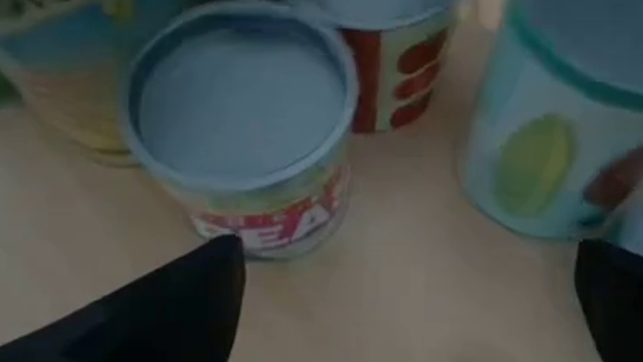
**Question:** The spot at pixel (64, 29) or the spot at pixel (480, 246): which one is nearer the camera?
**Answer:** spot at pixel (64, 29)

**Question:** From where this photo was taken, how far away is the cans at (236, 119) in mm? Number only.
**Answer:** 140

**Question:** What distance is the spot at pixel (500, 234) from the camera at in mm? Number only.
**Answer:** 176

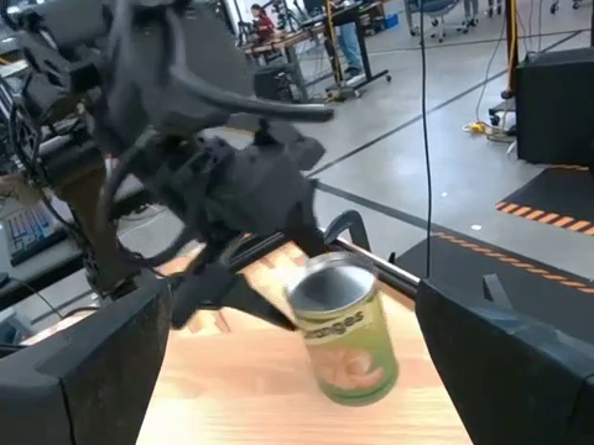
**Question:** The spot at pixel (333, 161) or the spot at pixel (579, 32): which one is nearer the camera?
**Answer:** spot at pixel (333, 161)

**Question:** From where this photo was taken, how far away is the table at (228, 383) in mm? Number only.
**Answer:** 369

**Question:** What distance is the spot at pixel (535, 250) from the camera at in mm? Number only.
**Answer:** 1845

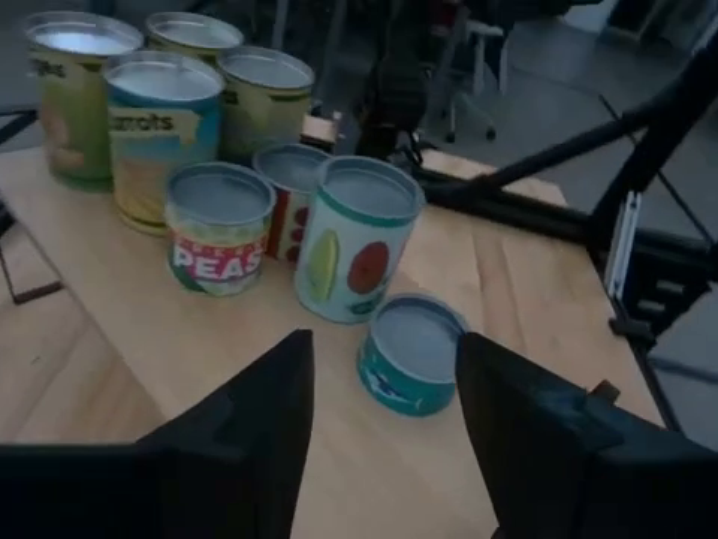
**Question:** The spot at pixel (470, 378) or the short teal can at (409, 352): which one is nearer the camera?
**Answer:** spot at pixel (470, 378)

**Question:** From where this photo was taken, how far away is the spot at pixel (100, 312) in mm? Number only.
**Answer:** 263

**Question:** What distance is the spot at pixel (708, 279) from the camera at in mm? Number only.
**Answer:** 769

